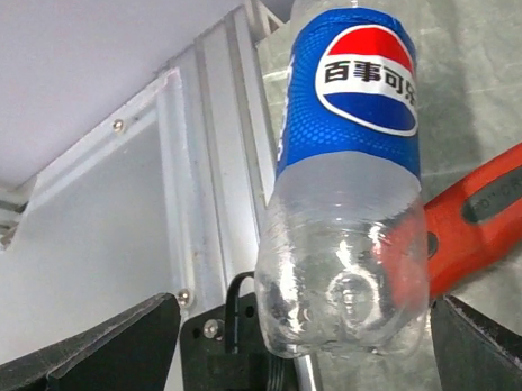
**How far would the fingers have to move in a straight line to touch the blue label at (349, 108)? Use centimetres.**
Around 7.8 cm, I'd say.

